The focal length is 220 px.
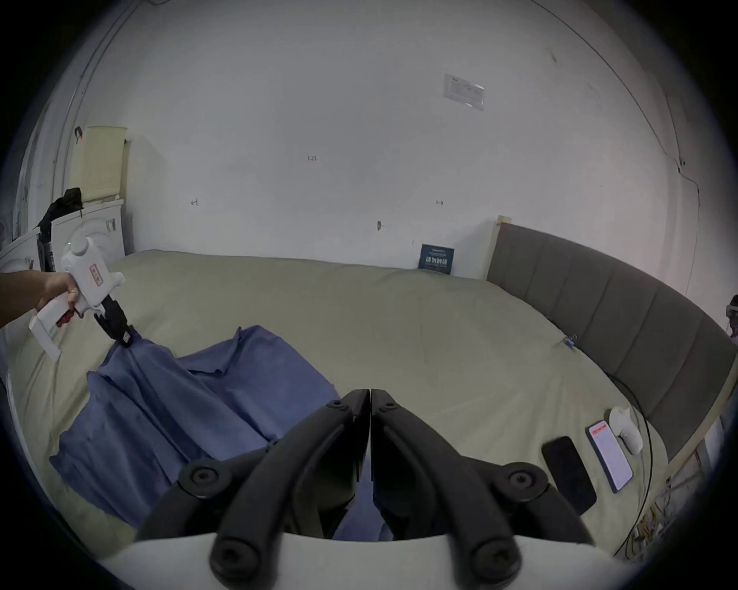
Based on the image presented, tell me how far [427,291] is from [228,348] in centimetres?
61.3

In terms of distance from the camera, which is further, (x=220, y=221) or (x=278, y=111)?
(x=220, y=221)

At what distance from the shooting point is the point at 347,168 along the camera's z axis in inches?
33.46

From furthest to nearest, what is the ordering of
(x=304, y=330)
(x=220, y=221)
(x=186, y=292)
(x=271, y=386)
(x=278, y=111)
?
(x=220, y=221)
(x=278, y=111)
(x=186, y=292)
(x=304, y=330)
(x=271, y=386)

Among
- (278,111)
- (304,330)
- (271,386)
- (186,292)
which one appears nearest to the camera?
(271,386)

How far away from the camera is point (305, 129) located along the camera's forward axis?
75.6 cm

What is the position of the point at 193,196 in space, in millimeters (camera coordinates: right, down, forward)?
(-905, -508, 809)

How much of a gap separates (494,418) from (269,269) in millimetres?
814

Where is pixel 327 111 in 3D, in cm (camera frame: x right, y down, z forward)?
(-18.5, -81.0, 72.8)

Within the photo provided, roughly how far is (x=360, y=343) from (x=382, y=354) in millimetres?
50

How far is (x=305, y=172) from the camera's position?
842mm

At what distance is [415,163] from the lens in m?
0.859

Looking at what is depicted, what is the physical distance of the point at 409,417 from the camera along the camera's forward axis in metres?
0.077

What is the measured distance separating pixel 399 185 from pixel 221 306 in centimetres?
84.6

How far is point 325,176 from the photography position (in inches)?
33.76

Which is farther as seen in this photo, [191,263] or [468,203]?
[468,203]

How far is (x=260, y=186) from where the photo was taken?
843mm

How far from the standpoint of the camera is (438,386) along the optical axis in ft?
1.105

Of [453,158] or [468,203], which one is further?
[468,203]

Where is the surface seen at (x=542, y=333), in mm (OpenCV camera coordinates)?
(487, 109, 483)

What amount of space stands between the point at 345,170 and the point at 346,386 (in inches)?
34.42

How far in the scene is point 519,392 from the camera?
31.5 cm

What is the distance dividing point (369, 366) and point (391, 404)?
0.291 metres
